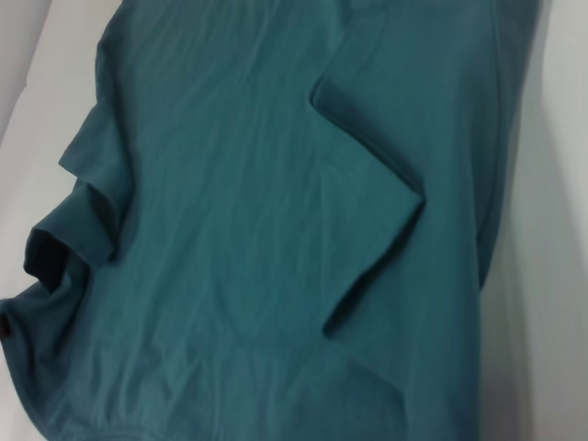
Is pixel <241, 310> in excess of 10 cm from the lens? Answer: Yes
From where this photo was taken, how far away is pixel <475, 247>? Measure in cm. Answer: It's 23.2 cm away.
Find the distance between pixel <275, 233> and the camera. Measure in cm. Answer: It's roughly 31.8 cm from the lens.
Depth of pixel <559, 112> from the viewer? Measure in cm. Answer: 22.6 cm.
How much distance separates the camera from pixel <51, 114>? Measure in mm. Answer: About 714 mm.
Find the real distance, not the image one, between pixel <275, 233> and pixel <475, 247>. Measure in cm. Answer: roughly 12.2 cm
